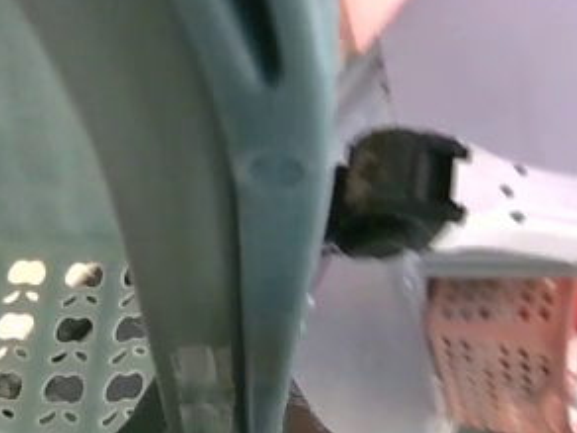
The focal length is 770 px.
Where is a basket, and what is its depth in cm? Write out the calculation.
Pixel: (500, 335)
Edges: (434, 350), (564, 362)
Span in pixels = sqrt((564 - 434)^2 + (362 - 350)^2) = 131 px
True span ≈ 15.2 cm
Distance = focal length * true span / span in pixels = 770 * 15.2 / 131 = 89.3 cm
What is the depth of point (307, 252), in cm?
7.1
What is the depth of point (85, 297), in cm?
27.9
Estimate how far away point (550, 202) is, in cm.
51.0
